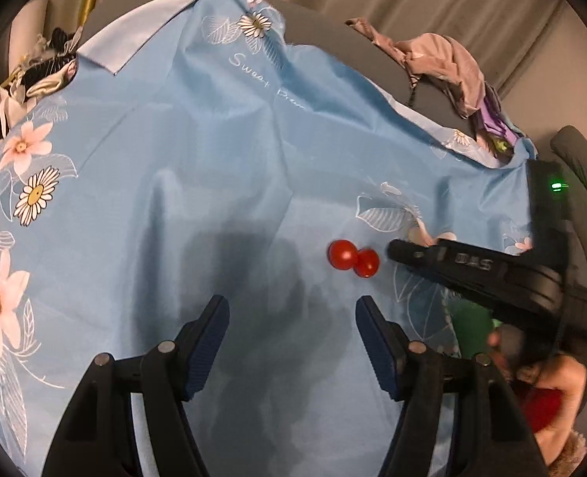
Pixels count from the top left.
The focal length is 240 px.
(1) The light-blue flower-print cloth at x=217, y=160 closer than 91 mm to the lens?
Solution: no
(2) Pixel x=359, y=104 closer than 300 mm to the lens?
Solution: no
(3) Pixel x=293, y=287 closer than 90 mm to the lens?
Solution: no
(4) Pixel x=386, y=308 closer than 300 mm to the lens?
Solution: yes
